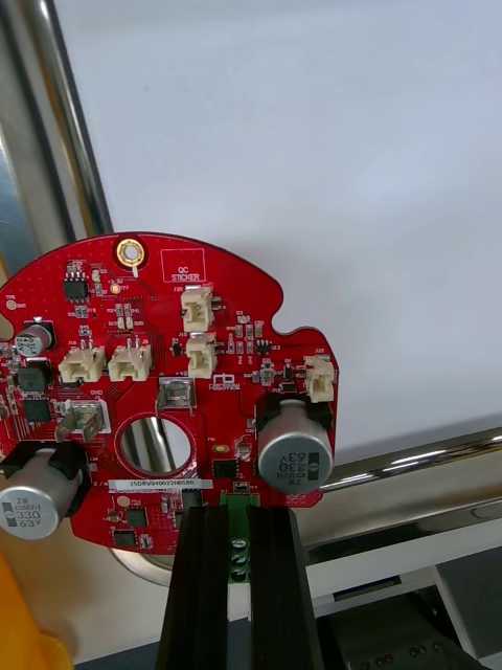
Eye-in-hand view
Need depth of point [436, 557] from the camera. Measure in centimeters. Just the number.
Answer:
23.8
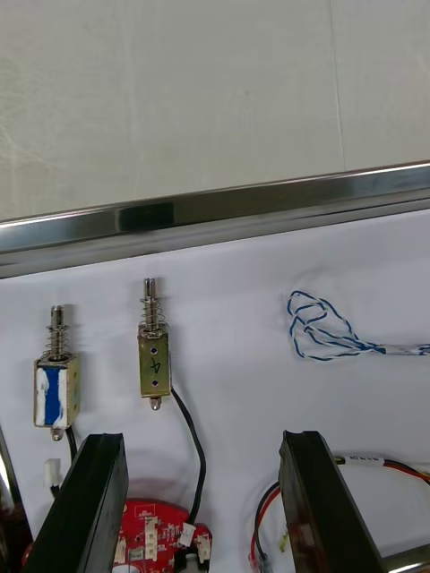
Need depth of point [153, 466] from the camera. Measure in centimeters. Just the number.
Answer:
17.8
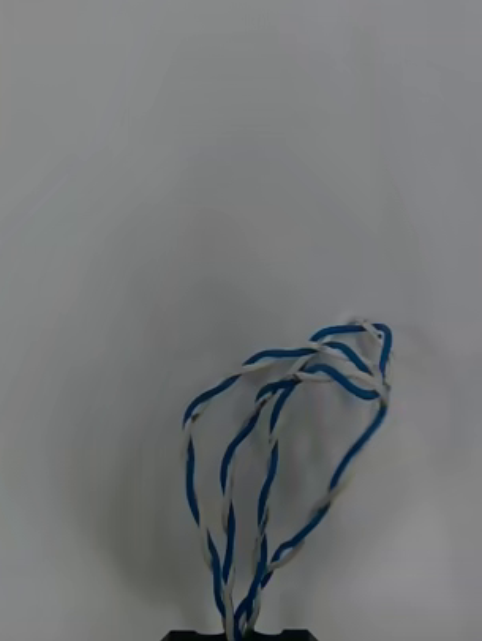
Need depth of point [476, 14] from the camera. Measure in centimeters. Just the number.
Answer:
8.9
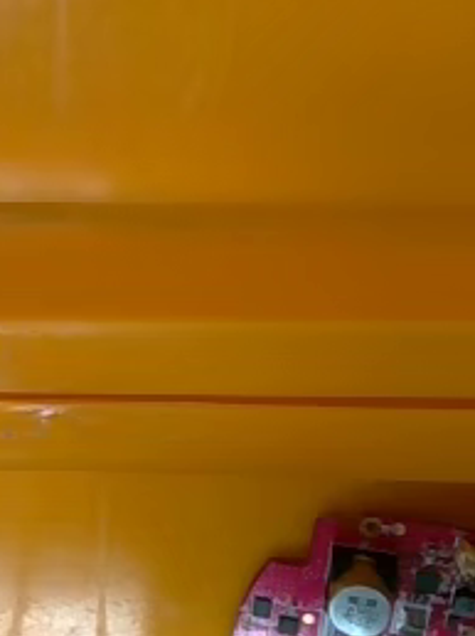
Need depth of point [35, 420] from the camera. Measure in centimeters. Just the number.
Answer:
18.2
